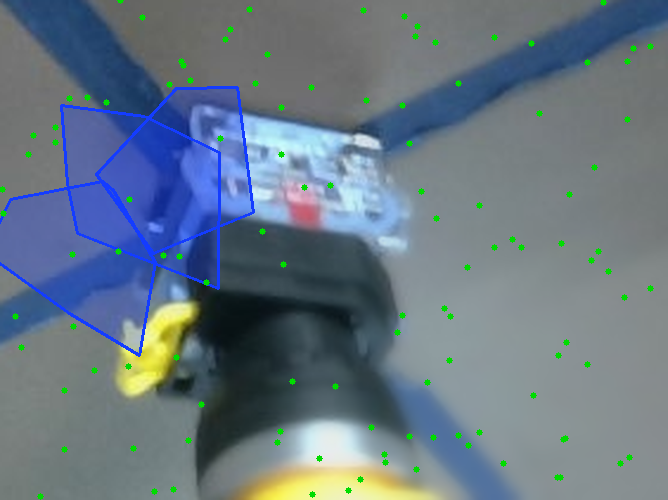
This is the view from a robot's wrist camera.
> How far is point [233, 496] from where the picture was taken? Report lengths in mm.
152 millimetres
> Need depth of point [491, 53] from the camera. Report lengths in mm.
211 millimetres
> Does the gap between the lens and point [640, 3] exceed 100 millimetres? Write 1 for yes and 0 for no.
1
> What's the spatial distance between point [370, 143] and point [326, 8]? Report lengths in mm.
31 millimetres
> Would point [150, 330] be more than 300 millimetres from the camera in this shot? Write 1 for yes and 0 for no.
0
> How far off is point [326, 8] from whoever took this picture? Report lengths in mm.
196 millimetres
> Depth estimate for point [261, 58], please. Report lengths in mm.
200 millimetres
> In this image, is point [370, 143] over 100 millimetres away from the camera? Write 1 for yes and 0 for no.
1
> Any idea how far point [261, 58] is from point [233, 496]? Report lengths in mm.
84 millimetres
